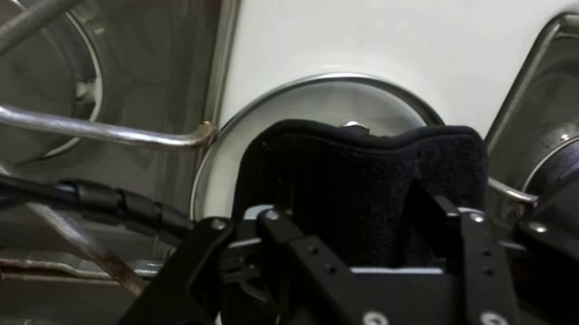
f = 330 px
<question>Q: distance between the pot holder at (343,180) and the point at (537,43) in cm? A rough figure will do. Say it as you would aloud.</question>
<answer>Fifteen centimetres</answer>
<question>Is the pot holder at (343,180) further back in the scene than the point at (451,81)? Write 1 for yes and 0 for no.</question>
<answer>0</answer>
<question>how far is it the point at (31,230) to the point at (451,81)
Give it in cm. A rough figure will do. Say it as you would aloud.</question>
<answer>Twenty-seven centimetres</answer>
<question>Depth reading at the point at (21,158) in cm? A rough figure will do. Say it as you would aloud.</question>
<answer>Seventeen centimetres</answer>
